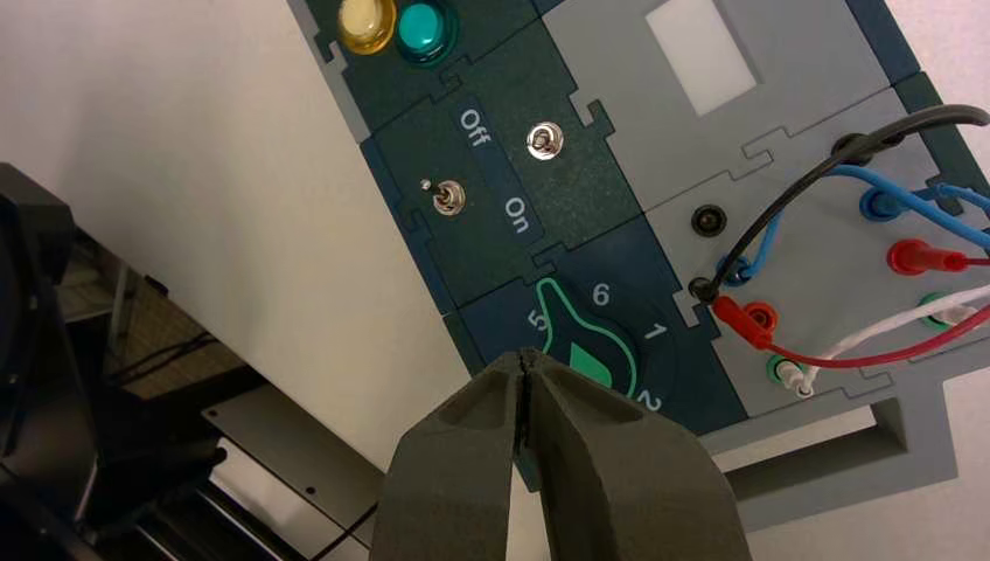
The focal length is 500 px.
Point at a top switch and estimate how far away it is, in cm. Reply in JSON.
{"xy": [544, 140], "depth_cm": 22.6}
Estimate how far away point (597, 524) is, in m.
0.07
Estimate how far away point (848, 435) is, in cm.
22.0
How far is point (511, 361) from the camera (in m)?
0.13
